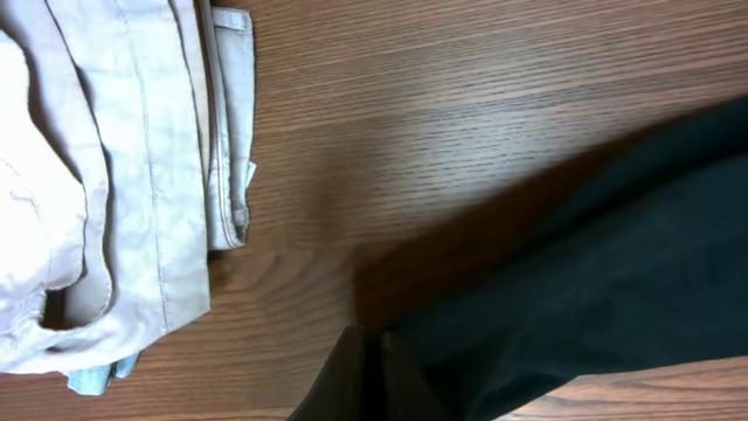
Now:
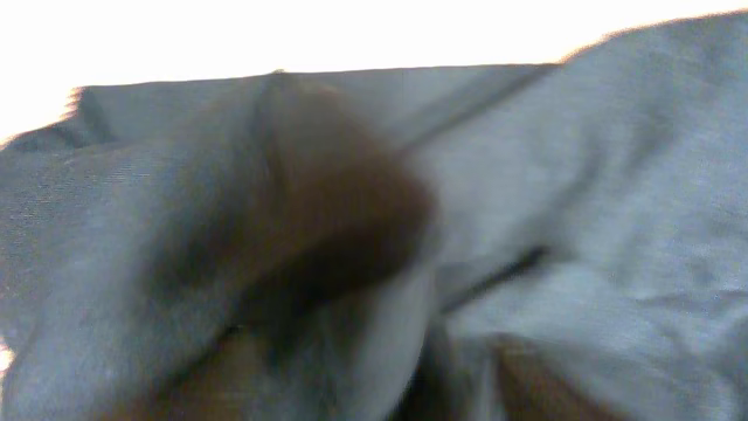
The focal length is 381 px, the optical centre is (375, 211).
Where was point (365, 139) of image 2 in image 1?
out of view
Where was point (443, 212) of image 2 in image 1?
out of view
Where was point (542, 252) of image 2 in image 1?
out of view
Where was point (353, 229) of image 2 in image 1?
out of view
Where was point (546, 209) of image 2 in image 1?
out of view
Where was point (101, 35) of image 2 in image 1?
out of view
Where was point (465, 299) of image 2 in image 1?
out of view
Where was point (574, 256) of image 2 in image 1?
out of view
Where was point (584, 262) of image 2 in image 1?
out of view
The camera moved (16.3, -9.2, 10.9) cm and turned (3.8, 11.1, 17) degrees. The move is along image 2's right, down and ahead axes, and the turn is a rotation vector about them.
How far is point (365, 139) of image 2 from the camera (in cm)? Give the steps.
Match in image 1: out of view, so can't triangulate
Estimated depth: about 16.2 cm
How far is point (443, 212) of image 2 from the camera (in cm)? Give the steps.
Match in image 1: out of view, so can't triangulate
Estimated depth: about 15.6 cm
